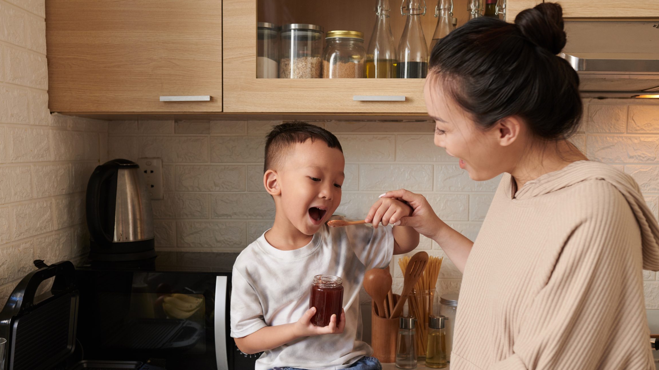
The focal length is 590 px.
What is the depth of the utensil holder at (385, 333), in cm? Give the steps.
Opposite edges: (374, 304), (374, 356)
True size ≈ 15.7 cm
Size in the image = 356 − 304 = 52 px
Distance = focal length × true size ÷ size in the image = 590 × 15.7 ÷ 52 = 178.1 cm
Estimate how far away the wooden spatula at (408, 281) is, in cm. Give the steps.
Opposite edges: (423, 251), (391, 317)
True size ≈ 21.2 cm
Size in the image = √((423 − 391)² + (317 − 251)²) = 73 px
Distance = focal length × true size ÷ size in the image = 590 × 21.2 ÷ 73 = 171.3 cm
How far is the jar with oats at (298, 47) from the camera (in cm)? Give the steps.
Opposite edges: (300, 23), (300, 78)
True size ≈ 14.7 cm
Size in the image = 78 − 23 = 55 px
Distance = focal length × true size ÷ size in the image = 590 × 14.7 ÷ 55 = 157.7 cm
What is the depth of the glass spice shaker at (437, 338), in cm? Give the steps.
Opposite edges: (436, 315), (436, 368)
True size ≈ 15.8 cm
Size in the image = 368 − 315 = 53 px
Distance = focal length × true size ÷ size in the image = 590 × 15.8 ÷ 53 = 175.9 cm
